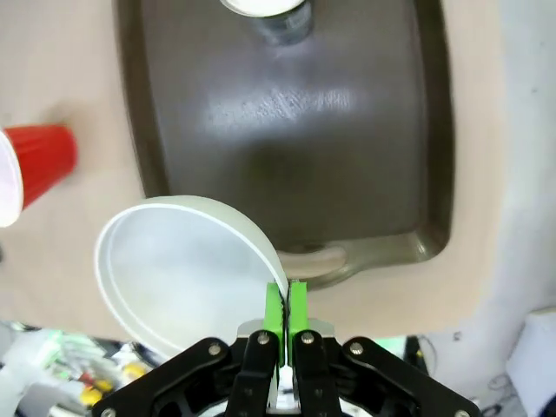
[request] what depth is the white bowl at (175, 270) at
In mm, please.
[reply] Around 177mm.
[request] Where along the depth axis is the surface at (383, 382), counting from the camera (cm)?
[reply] Around 8.3cm.
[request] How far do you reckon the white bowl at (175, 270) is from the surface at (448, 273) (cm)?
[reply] Around 28.7cm.
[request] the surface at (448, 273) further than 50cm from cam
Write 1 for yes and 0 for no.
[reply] 0
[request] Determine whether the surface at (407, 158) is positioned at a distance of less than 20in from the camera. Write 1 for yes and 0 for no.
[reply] 1
